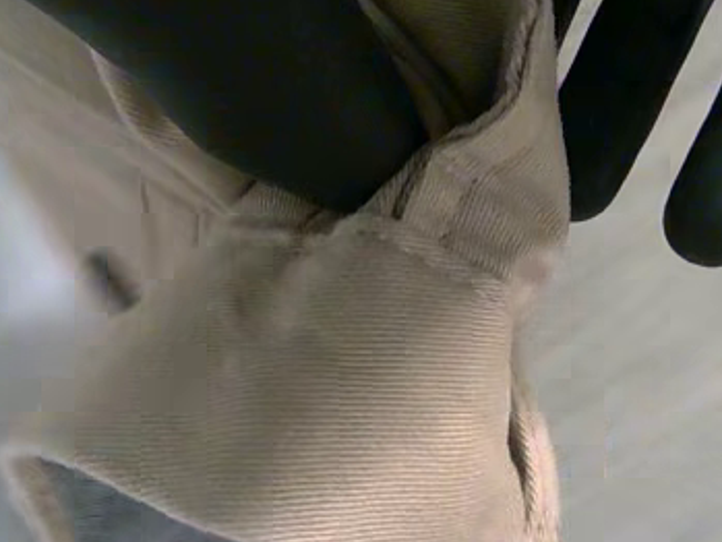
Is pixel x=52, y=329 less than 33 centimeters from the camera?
no
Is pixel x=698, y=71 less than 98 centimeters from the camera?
yes
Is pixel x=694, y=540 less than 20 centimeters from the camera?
no
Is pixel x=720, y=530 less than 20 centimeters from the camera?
no
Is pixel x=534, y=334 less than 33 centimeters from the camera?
no
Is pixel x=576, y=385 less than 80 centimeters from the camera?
yes
